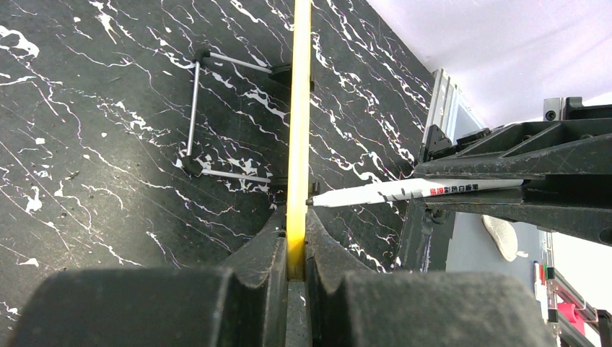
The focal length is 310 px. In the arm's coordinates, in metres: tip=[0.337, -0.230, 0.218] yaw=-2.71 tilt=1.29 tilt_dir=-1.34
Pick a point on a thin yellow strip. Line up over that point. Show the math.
Thin yellow strip: pixel (300, 65)
Going straight down, the gripper lands at: (178, 252)
Gap right in the image ≈ -0.025 m (measured parallel to the ground, though from here the point appears right of the landing spot)
Gap up in the image ≈ 0.048 m
Image right, in the arm's axes = (cos(yaw), sin(yaw)) = (cos(-2.71), sin(-2.71)) = (-0.908, -0.418)
Image up, in the arm's axes = (-sin(yaw), cos(yaw)) = (0.418, -0.908)
Move = gap right · image right + gap up · image up = -0.025 · (-0.908, -0.418) + 0.048 · (0.418, -0.908) = (0.043, -0.033) m
Goal = tip + move = (0.337, -0.230) + (0.043, -0.033) = (0.380, -0.263) m
Length of the move = √(0.043² + (-0.033)²) = 0.054 m
Already lined up (within 0.02 m)? 0.054 ≥ 0.02, so no
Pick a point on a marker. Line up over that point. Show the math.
Marker: pixel (374, 193)
Going straight down, the gripper lands at: (178, 252)
Gap right in the image ≈ 0.031 m
Gap up in the image ≈ 0.011 m
Image right, in the arm's axes = (cos(yaw), sin(yaw)) = (cos(-2.71), sin(-2.71)) = (-0.908, -0.418)
Image up, in the arm's axes = (-sin(yaw), cos(yaw)) = (0.418, -0.908)
Move = gap right · image right + gap up · image up = 0.031 · (-0.908, -0.418) + 0.011 · (0.418, -0.908) = (-0.024, -0.023) m
Goal = tip + move = (0.337, -0.230) + (-0.024, -0.023) = (0.313, -0.253) m
Length of the move = √((-0.024)² + (-0.023)²) = 0.033 m
Already lined up (within 0.02 m)? 0.033 ≥ 0.02, so no
